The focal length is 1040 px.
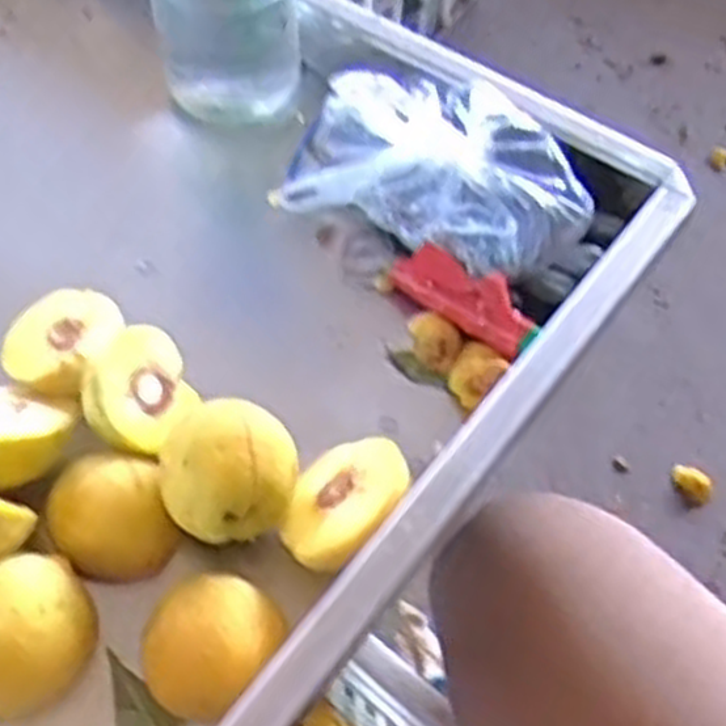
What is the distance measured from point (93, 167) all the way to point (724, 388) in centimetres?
71.0

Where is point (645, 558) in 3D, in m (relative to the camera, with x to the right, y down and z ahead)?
(0.140, 0.097, 0.516)

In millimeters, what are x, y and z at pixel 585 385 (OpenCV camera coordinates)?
(225, 23, 1047)

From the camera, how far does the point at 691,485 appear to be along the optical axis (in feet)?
3.269

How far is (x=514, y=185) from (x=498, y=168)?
0.043 ft

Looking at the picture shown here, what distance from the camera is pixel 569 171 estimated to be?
587 mm

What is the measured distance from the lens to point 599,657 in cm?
48.4

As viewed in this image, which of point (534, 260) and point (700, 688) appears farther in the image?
point (534, 260)

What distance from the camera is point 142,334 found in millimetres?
539

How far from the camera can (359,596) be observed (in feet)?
1.426

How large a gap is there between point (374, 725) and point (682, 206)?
1.197ft

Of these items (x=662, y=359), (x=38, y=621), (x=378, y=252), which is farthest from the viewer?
(x=662, y=359)

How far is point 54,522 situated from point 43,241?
20.3 centimetres

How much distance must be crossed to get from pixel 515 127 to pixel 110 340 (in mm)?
261

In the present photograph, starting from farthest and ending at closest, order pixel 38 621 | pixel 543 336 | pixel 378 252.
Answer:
pixel 378 252 > pixel 543 336 > pixel 38 621

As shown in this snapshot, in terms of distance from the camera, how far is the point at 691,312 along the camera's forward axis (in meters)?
1.132

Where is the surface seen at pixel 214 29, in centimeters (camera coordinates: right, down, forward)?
(-9.3, -20.9, 64.2)

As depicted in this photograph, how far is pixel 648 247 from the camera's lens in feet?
1.845

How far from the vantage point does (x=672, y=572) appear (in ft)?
1.693

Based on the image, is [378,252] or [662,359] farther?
[662,359]

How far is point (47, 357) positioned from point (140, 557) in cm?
11.6

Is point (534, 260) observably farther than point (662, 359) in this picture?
No

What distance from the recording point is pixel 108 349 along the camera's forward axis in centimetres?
53.5
